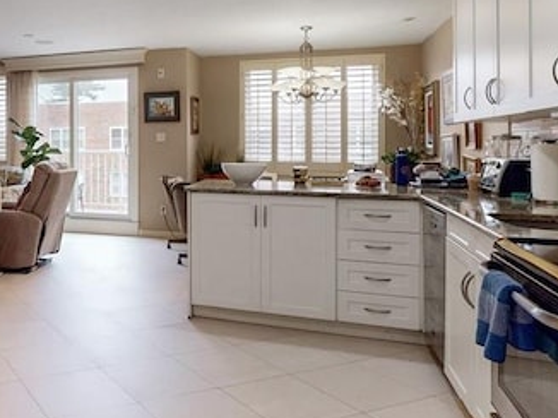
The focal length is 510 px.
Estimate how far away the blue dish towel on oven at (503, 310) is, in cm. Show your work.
Endpoints: (502, 272), (495, 363)
Actual size ≈ 25.3 cm
Size in the image = √((502 − 495)² + (363 − 272)²) = 91 px
Distance = focal length × actual size ÷ size in the image = 510 × 25.3 ÷ 91 = 141.8 cm
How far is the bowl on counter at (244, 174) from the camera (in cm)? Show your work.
Endpoints: (221, 167), (267, 167)
Actual size ≈ 32.2 cm
Size in the image = 267 − 221 = 46 px
Distance = focal length × actual size ÷ size in the image = 510 × 32.2 ÷ 46 = 357.0 cm
